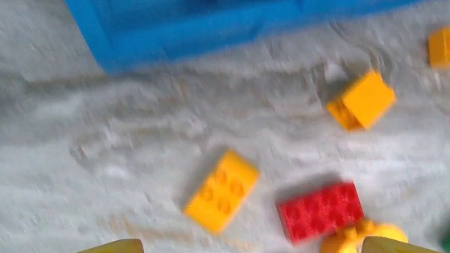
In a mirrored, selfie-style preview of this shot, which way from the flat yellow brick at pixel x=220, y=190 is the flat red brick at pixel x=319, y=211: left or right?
left
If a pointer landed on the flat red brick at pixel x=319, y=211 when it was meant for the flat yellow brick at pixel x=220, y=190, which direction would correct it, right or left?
left
